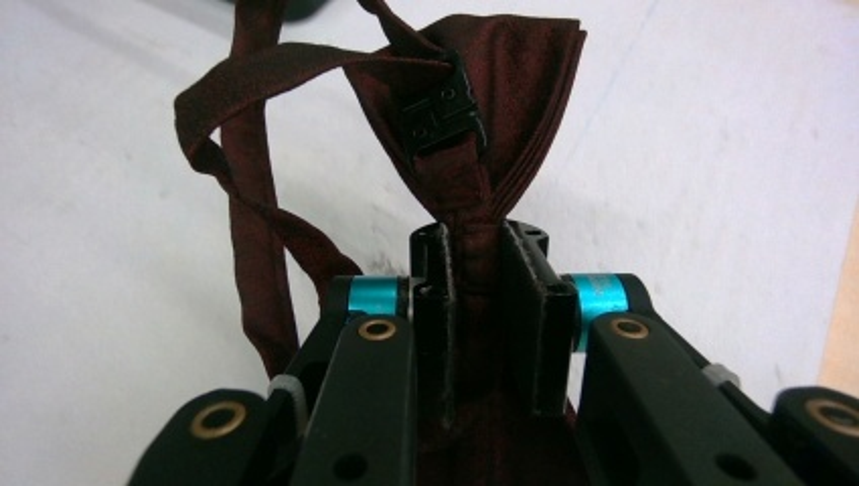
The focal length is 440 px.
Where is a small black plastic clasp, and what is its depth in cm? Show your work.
Position in the image: (440, 114)
Edges: (405, 119), (472, 99)
Size in pixels = sqrt((472 - 405)^2 + (119 - 99)^2) = 70 px
True size ≈ 1.5 cm
Depth = focal length * true size / size in pixels = 440 * 1.5 / 70 = 9.4 cm
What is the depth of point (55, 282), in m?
0.185
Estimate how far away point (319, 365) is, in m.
0.070
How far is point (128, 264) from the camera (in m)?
0.188
